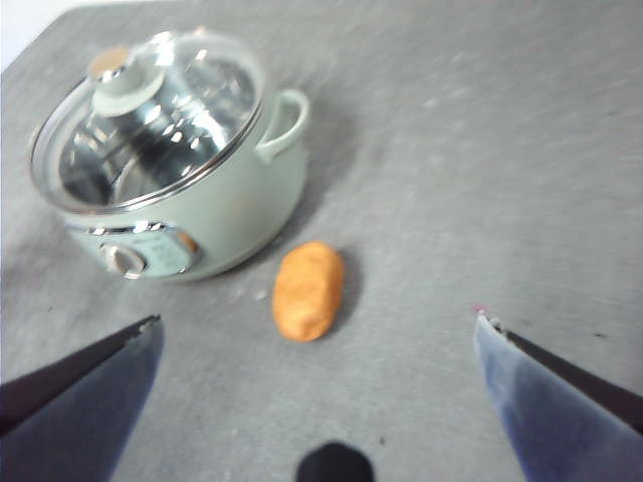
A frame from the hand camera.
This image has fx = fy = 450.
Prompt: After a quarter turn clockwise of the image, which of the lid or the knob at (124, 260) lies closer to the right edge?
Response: The lid.

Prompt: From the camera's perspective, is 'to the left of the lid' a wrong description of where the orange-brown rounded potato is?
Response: Yes.

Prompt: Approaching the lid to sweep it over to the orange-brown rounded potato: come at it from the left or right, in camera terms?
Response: Left.

